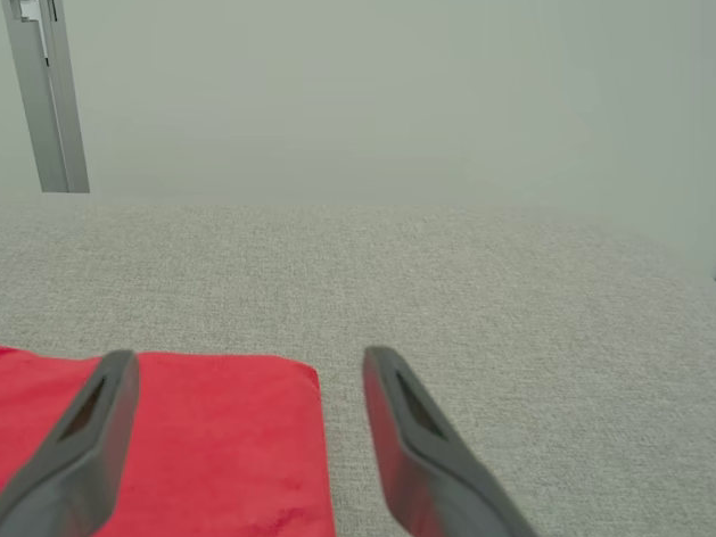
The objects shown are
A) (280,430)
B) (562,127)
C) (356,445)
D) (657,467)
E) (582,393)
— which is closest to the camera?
(280,430)

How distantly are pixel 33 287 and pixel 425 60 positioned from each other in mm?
581

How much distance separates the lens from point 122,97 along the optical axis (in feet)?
2.353

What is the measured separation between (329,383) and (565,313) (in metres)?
0.170

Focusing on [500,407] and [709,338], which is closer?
[500,407]

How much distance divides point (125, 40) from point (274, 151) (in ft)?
0.778

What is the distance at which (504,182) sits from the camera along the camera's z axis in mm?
844

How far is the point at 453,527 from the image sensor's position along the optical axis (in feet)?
0.240

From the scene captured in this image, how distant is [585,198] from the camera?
2.848ft

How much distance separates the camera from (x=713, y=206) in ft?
2.959

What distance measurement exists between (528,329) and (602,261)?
13.3 cm

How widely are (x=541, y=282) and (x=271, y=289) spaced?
18.2 centimetres

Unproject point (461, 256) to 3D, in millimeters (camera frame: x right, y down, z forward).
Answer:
(71, -7, 428)

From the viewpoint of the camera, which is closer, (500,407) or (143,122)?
(500,407)

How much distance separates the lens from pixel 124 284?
1.076ft

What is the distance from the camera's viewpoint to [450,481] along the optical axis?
0.259ft

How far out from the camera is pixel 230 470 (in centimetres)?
19.7

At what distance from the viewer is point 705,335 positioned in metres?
0.387

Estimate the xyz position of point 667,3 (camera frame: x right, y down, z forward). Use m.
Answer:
(0.350, -0.303, 0.757)

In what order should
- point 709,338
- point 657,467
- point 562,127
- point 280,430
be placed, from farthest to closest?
1. point 562,127
2. point 709,338
3. point 657,467
4. point 280,430

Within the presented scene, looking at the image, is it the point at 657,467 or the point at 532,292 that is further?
the point at 532,292

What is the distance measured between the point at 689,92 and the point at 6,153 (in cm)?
90.0

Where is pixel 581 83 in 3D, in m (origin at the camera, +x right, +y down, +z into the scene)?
(0.269, -0.226, 0.791)
